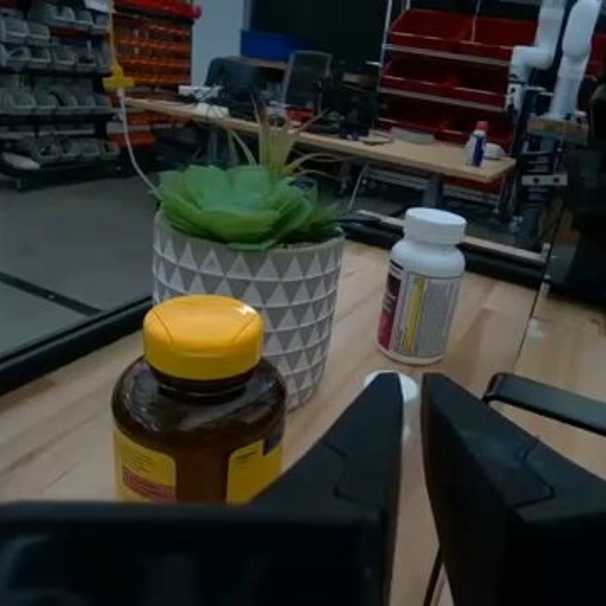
- Identify the one nearer the gripper fingertips: the white bottle near 426,266 or the yellow cap near 202,327.
- the yellow cap
